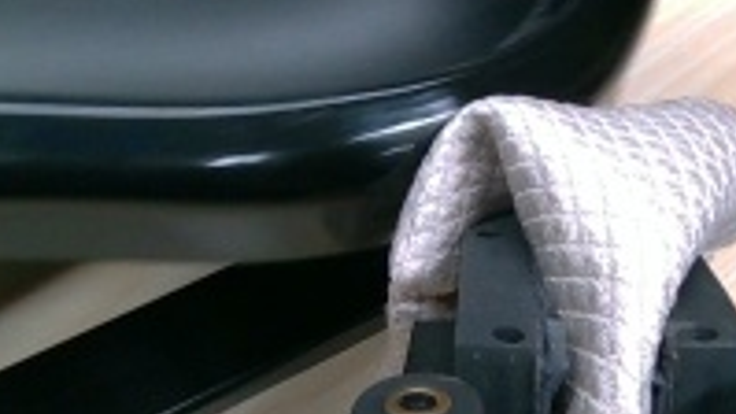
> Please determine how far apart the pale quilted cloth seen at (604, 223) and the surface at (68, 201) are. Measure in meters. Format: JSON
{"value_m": 0.065}
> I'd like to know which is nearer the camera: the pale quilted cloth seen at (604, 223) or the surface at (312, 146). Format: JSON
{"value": "pale quilted cloth seen at (604, 223)"}
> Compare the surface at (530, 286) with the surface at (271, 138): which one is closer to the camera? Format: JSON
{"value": "surface at (530, 286)"}
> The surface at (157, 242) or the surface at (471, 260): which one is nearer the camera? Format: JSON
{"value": "surface at (471, 260)"}
